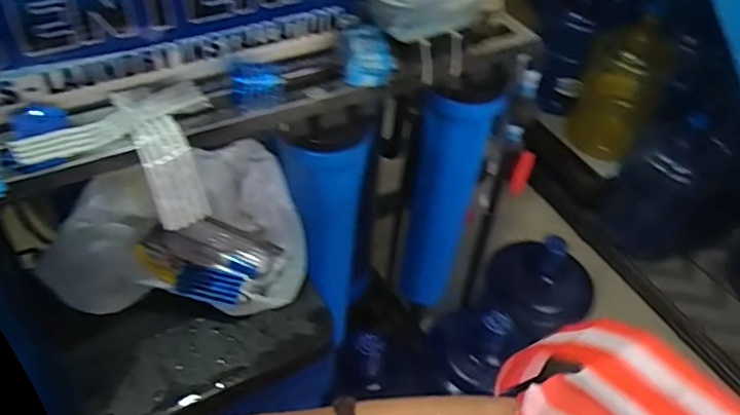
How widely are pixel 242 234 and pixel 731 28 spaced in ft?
4.257

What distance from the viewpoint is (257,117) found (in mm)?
717

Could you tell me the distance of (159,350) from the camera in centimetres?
75.0

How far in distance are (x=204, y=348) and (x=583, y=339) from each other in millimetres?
454

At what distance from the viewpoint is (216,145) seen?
72.2 cm

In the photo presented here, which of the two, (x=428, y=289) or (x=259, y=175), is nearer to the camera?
(x=259, y=175)

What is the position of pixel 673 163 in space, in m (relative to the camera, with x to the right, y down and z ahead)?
(0.841, -0.121, 1.714)

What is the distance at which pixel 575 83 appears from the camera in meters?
2.008

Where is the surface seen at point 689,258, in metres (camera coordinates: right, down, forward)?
(1.001, 0.160, 1.940)

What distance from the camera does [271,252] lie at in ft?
2.769

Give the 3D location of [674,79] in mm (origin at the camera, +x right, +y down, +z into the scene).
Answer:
(928, -390, 1884)

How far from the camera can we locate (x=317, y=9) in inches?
31.85

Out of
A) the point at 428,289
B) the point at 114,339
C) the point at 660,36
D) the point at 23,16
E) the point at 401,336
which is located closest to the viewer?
the point at 23,16

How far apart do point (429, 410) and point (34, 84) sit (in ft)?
1.832

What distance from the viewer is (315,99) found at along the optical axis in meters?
0.745

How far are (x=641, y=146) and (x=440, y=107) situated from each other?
3.831 feet

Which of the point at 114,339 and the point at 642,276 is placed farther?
the point at 642,276

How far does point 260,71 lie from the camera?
2.421ft

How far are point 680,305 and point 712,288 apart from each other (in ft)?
0.371

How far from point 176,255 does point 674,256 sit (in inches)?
65.76

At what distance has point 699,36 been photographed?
1.929 metres

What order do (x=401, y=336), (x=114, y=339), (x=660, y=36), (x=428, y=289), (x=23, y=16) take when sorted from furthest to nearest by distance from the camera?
(x=660, y=36), (x=401, y=336), (x=428, y=289), (x=114, y=339), (x=23, y=16)
